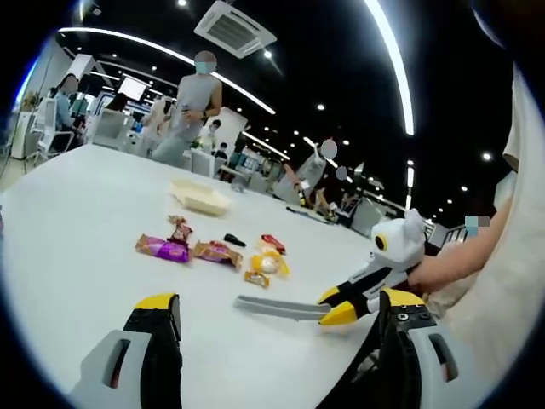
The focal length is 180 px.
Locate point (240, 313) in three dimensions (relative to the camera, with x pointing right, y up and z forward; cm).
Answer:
(-4.4, -12.3, 19.0)

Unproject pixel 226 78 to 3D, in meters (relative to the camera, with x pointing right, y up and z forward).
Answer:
(-1.091, 2.884, 3.073)

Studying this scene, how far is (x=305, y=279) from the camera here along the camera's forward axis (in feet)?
1.145

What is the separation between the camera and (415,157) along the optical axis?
3065 millimetres

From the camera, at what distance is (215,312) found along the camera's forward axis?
17.4cm

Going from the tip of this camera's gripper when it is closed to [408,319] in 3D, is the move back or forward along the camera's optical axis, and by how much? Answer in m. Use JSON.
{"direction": "back", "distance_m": 0.066}

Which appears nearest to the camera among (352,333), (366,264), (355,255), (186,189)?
(352,333)

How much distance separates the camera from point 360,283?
238 millimetres

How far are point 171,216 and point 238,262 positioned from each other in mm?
179

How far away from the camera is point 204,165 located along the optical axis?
4.103 feet

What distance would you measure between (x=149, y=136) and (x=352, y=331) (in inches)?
100.89

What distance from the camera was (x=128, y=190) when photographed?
13.51 inches

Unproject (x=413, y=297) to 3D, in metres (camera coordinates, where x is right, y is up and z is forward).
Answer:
(0.081, -0.052, 0.075)

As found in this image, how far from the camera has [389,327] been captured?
2.43 inches

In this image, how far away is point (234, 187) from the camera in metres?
1.094

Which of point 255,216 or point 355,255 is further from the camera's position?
point 355,255

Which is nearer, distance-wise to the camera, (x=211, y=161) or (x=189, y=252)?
(x=189, y=252)

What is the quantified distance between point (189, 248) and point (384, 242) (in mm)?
292

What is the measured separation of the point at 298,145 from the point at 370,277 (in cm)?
536.6

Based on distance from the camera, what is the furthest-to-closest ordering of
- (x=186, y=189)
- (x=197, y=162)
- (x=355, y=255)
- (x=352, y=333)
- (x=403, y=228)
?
(x=197, y=162) → (x=355, y=255) → (x=186, y=189) → (x=352, y=333) → (x=403, y=228)

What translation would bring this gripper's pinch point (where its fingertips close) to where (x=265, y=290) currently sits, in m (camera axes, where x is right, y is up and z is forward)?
(-0.015, -0.072, 0.133)

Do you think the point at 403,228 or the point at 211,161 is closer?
the point at 403,228

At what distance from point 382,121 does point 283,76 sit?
82.78 inches

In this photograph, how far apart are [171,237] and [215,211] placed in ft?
0.747

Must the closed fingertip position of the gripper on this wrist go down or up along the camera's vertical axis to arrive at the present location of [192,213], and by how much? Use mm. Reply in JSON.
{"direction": "up", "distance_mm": 43}

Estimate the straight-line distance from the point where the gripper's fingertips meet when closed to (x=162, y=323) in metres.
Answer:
0.083
